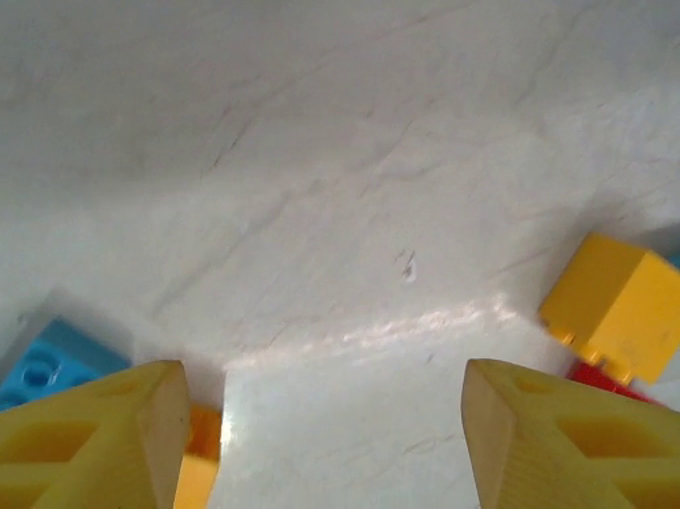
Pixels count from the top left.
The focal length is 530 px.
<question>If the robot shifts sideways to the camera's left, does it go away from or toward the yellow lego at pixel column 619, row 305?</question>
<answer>Away from</answer>
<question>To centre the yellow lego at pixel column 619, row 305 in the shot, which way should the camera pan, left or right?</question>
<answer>Right</answer>
